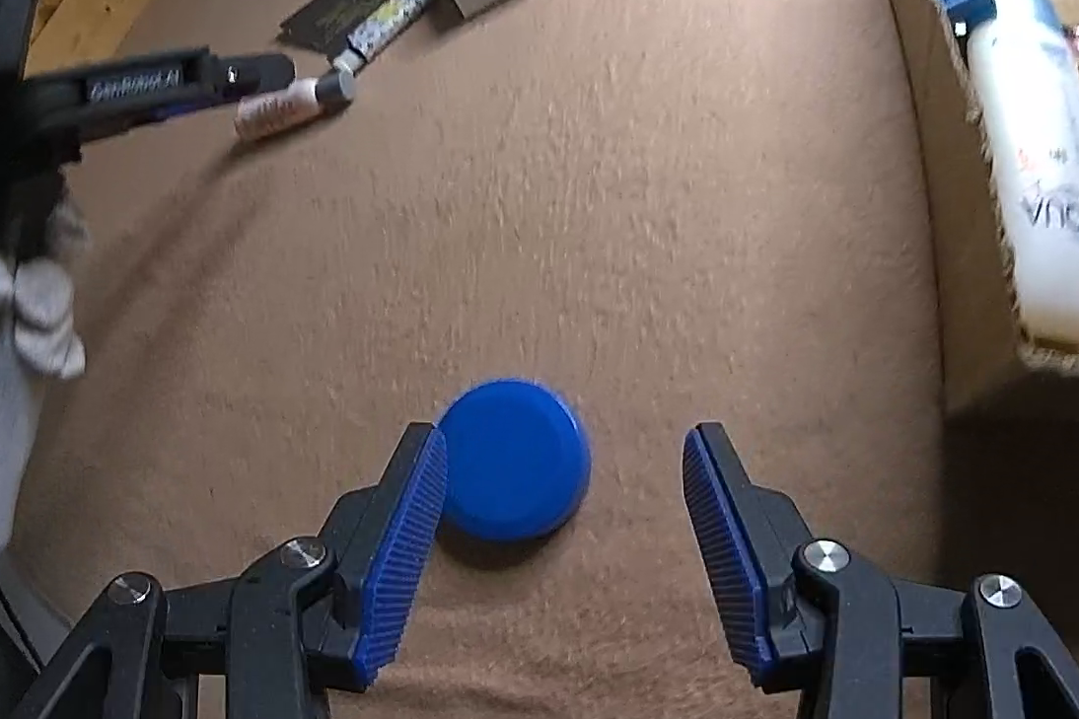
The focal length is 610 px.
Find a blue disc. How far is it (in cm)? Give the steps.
Pixel: (518, 449)
Edges: (511, 379), (520, 540)
Apparent size = √((520 - 511)² + (540 - 379)²) = 161 px
Physical size ≈ 4.9 cm
Distance = focal length × physical size / apparent size = 610 × 4.9 / 161 = 18.6 cm
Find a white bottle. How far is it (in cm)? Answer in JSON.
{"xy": [1049, 178], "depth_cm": 13.1}
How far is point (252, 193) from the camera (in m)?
0.282
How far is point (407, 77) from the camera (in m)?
0.279
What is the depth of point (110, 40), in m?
0.465
